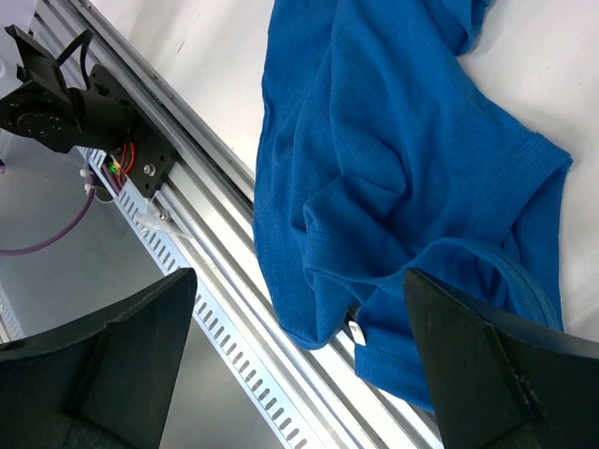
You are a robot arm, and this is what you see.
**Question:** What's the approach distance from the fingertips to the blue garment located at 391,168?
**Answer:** Only counting the approach direction, the blue garment located at 391,168 is forward of the fingertip plane by 12 centimetres.

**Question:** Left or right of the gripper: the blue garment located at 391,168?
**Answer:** Compared with the jaws, the blue garment located at 391,168 is off to the right.

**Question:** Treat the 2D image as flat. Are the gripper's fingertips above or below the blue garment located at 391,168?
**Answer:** In the 2D image, the gripper's fingertips are below the blue garment located at 391,168.

